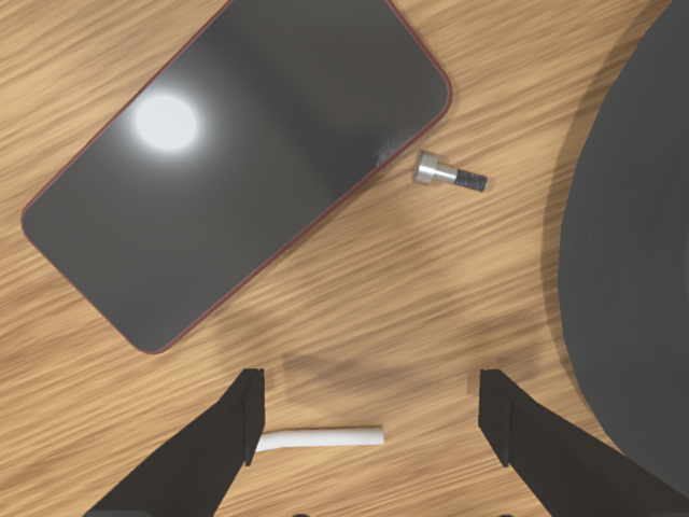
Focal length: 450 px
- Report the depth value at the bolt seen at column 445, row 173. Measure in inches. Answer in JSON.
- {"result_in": 5.9}
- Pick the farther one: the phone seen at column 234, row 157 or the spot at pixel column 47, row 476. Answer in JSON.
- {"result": "spot at pixel column 47, row 476"}
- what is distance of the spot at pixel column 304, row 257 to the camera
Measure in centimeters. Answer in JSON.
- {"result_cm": 16.8}
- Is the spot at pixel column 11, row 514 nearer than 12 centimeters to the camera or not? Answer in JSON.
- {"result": false}
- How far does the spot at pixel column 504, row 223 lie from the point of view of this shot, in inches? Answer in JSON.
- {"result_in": 6.4}
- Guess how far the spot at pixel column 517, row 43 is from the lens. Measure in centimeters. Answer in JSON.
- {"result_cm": 14.8}
